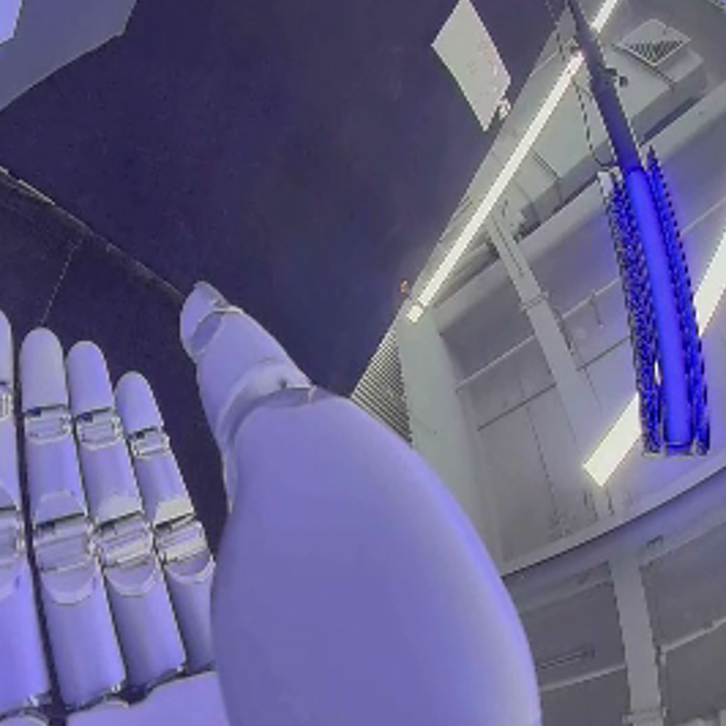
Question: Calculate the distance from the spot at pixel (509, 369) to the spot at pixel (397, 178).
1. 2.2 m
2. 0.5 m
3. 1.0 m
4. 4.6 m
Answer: 1

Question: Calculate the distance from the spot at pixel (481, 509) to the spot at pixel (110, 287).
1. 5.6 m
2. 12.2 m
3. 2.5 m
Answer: 3

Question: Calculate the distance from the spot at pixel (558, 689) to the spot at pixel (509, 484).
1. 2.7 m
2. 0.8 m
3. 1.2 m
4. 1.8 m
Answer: 3

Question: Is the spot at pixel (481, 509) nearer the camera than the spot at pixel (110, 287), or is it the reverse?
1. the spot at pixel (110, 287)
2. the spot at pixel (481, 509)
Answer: 1

